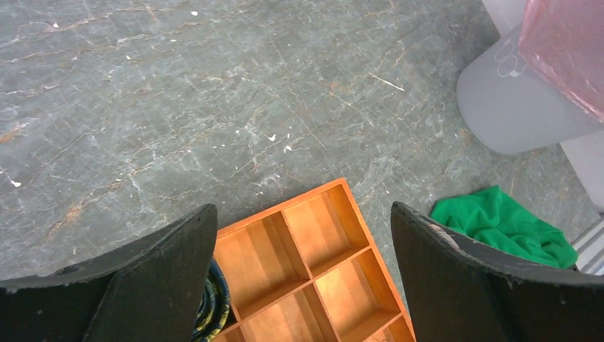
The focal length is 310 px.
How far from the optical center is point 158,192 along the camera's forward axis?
13.31 inches

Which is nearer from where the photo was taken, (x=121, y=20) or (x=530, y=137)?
(x=121, y=20)

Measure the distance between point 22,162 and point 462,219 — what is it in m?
0.539

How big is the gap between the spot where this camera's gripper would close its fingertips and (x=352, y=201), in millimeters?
225

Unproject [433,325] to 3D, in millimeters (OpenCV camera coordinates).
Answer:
(41, 50, 100)

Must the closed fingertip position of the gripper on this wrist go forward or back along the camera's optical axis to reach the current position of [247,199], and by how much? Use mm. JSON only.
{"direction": "forward", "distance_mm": 222}

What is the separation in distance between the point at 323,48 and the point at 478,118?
0.294m

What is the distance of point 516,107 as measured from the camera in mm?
473

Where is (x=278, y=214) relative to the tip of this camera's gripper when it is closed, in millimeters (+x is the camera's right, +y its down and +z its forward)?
(-30, 29, 196)

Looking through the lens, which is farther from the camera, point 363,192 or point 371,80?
point 371,80

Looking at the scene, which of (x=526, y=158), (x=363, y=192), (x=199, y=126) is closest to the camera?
(x=199, y=126)

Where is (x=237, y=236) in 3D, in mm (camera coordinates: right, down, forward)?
(-79, 73, 351)

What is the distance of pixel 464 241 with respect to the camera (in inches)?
3.76

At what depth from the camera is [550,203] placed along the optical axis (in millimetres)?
576

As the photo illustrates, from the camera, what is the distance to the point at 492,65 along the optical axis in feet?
1.641

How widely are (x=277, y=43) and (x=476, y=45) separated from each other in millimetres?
438

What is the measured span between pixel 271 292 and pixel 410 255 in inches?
10.11

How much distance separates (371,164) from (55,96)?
1.284 feet

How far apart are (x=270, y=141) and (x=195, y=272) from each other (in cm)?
29.6

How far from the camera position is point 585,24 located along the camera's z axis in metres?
0.363

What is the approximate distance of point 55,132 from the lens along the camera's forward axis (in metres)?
0.317

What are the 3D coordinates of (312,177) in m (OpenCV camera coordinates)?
(0.007, 0.008, 0.410)

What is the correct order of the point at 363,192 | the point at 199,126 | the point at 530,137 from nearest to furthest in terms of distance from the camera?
1. the point at 199,126
2. the point at 363,192
3. the point at 530,137

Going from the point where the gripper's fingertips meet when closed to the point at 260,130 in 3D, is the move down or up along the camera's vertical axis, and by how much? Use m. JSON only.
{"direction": "up", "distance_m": 0.073}

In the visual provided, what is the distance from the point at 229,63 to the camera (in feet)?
1.353

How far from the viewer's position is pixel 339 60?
483 mm

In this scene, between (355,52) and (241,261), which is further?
(355,52)
